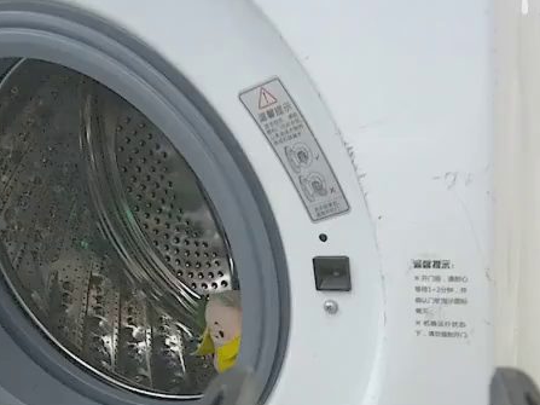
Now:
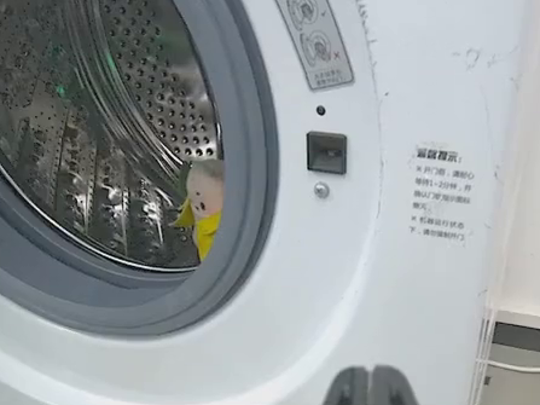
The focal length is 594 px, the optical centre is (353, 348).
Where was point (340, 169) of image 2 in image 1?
[345, 287]
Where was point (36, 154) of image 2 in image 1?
[65, 302]
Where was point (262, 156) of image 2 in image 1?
[274, 282]
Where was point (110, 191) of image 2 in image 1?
[134, 329]
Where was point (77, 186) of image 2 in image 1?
[104, 328]
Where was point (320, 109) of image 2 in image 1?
[322, 236]
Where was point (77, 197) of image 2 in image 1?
[104, 338]
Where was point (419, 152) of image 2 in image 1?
[415, 264]
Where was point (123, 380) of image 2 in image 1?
out of view
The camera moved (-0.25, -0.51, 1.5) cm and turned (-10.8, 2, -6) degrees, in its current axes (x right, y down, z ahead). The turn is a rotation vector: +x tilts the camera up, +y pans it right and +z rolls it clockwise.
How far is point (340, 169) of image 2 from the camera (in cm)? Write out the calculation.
In image 1: (345, 287)
Lens distortion: small
With the camera's turn undone = (345, 287) rotated by (10.8, -2, 6) degrees = (336, 169)
Parallax in x = 336 - 340 = -4 px, too small to triangulate
Depth ≈ 32.8 cm
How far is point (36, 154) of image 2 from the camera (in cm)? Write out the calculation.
In image 1: (65, 302)
Lens distortion: small
With the camera's turn undone = (65, 302) rotated by (10.8, -2, 6) degrees = (40, 151)
Parallax in x = 40 - 36 = 4 px, too small to triangulate
Depth ≈ 52.9 cm
